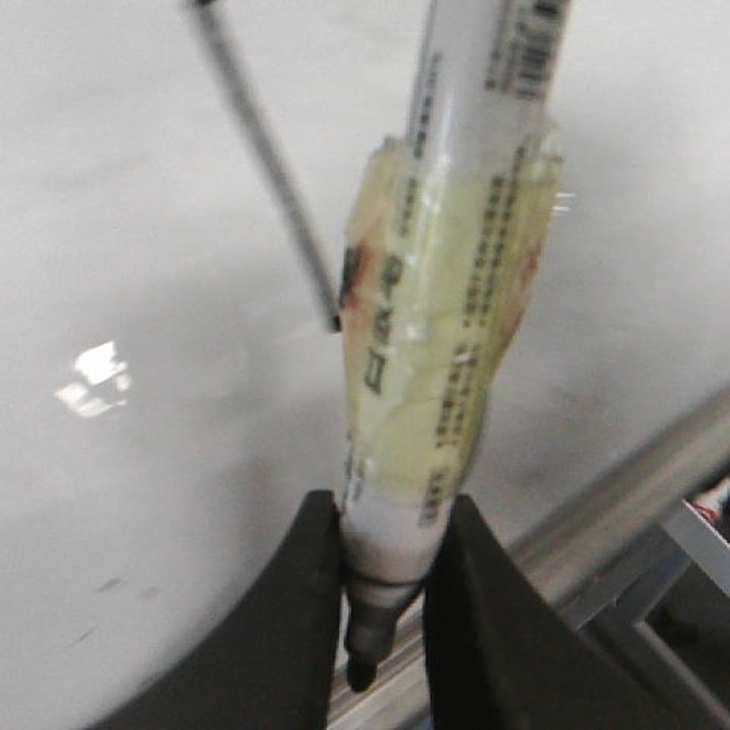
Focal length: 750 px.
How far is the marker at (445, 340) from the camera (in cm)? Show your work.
True size ≈ 2.2 cm
Edges: (339, 308), (504, 358)
Size in the image = √((504 − 339)² + (358 − 308)²) = 172 px
Distance = focal length × true size ÷ size in the image = 750 × 2.2 ÷ 172 = 9.6 cm
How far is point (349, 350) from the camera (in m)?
0.10
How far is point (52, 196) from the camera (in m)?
0.13
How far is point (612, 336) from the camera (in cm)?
20.8
